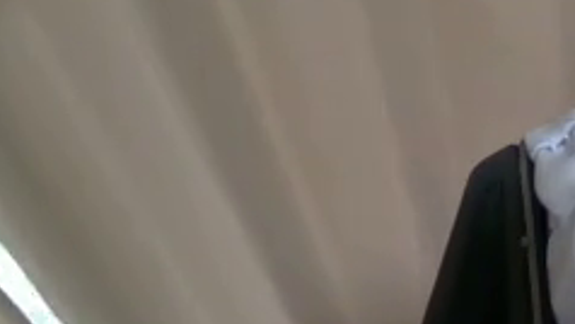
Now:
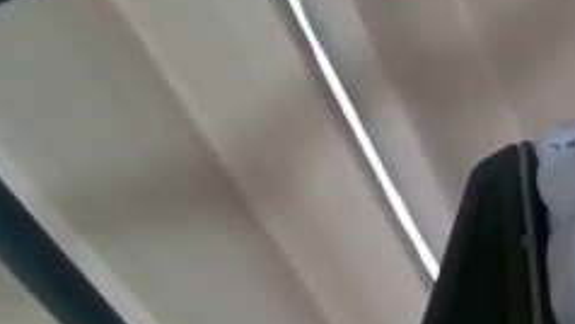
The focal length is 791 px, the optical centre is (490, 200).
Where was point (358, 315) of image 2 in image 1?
out of view
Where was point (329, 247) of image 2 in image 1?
out of view
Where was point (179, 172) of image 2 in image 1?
out of view
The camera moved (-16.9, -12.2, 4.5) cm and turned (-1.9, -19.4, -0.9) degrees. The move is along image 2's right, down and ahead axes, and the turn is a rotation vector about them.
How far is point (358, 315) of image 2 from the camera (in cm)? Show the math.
Match in image 1: out of view, so can't triangulate
Depth ≈ 73.4 cm
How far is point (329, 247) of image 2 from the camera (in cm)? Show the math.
Match in image 1: out of view, so can't triangulate
Depth ≈ 67.7 cm
